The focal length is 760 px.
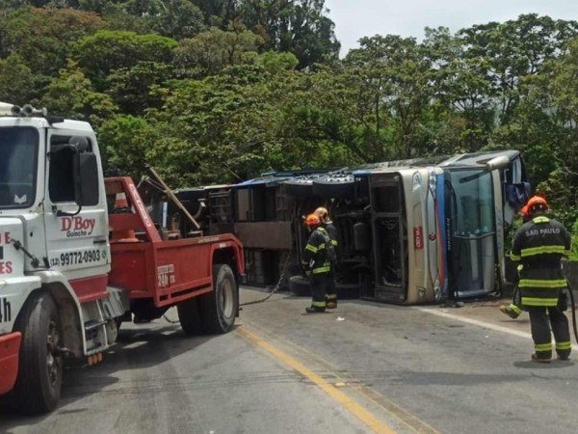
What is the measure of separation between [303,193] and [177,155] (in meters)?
16.4

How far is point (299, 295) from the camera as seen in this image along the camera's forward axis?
17.4 metres

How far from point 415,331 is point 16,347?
6.47m

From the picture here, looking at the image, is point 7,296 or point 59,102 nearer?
point 7,296

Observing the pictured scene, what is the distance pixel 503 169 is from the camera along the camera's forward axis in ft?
48.5

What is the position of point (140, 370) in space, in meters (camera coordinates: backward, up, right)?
(-9.01, -1.82, -1.76)

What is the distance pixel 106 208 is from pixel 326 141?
18486mm

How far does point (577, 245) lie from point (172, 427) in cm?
1054

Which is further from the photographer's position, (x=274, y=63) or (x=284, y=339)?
(x=274, y=63)

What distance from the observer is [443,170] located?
14.4m

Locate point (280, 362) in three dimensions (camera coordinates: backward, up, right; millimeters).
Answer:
(-9024, -1719, -97)

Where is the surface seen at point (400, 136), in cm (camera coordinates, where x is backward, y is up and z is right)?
(-2517, 266, 368)

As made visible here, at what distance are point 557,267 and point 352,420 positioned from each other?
358 centimetres

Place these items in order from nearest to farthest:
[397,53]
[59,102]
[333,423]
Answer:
[333,423], [397,53], [59,102]

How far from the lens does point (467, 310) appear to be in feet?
44.2

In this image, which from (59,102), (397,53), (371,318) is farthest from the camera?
(59,102)

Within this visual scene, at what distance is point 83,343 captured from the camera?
7.53 meters

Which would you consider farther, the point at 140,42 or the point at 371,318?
the point at 140,42

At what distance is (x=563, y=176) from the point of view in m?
19.6

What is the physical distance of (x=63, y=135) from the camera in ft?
25.4

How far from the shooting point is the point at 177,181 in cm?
3268

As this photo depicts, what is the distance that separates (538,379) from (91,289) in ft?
15.7

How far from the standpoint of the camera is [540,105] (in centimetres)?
1946
